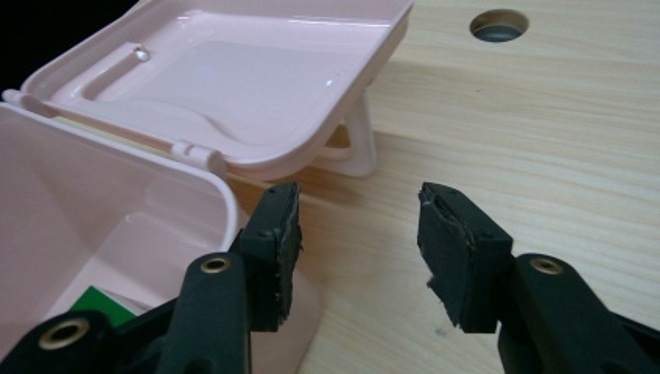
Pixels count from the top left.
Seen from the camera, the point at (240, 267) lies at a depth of 68 mm.
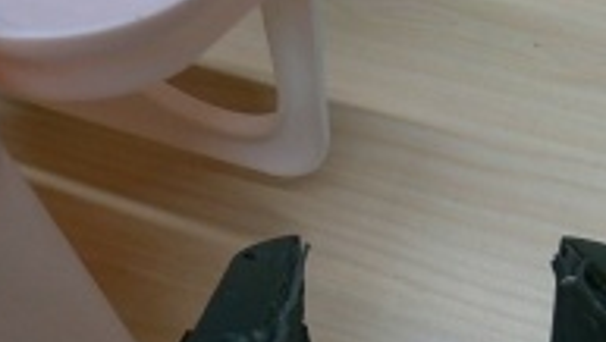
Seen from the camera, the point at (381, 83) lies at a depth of 282 mm.
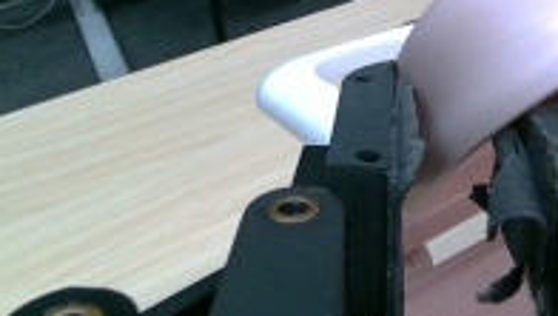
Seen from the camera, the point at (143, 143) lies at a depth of 484 mm.
